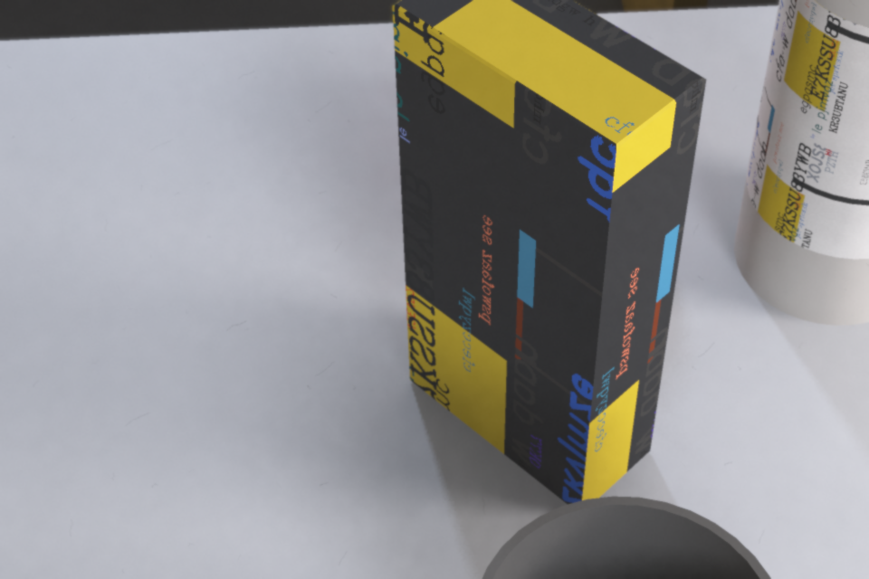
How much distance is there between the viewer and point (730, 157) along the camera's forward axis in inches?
27.41

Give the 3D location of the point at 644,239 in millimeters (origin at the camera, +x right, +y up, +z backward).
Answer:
(64, 15, -484)

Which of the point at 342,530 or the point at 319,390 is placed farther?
the point at 319,390

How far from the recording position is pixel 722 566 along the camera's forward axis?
0.482 meters

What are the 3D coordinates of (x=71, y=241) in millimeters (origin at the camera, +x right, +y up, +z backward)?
(-153, 20, -671)

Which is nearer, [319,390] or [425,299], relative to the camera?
[425,299]

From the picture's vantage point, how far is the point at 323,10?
2.229m

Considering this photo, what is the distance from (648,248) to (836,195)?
0.407 ft

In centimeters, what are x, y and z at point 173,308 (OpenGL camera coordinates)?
(-10.6, -0.8, -64.6)

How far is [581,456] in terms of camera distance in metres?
0.551

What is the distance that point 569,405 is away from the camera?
0.537 meters

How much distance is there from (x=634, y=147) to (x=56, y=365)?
28.4cm

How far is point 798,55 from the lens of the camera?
1.814ft

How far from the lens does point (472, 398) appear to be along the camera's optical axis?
588 millimetres

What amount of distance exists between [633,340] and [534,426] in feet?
0.200

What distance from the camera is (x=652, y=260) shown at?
19.57 inches

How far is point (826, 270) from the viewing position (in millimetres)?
611

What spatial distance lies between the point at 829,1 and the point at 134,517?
1.000 ft

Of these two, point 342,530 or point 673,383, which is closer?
point 342,530

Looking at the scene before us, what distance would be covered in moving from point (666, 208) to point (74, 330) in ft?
0.882

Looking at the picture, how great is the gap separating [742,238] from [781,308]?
0.106 ft
